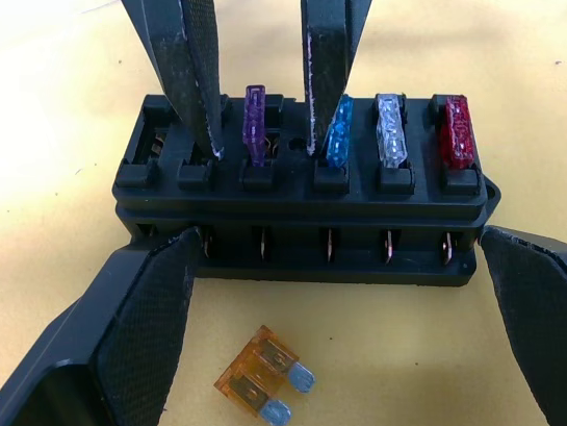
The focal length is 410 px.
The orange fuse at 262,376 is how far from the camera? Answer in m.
roughly 0.100m
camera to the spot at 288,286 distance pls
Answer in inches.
roughly 4.5in
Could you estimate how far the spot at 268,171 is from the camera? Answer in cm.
roughly 9.6cm
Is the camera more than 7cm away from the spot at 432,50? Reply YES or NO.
YES
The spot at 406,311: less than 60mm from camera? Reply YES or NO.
NO
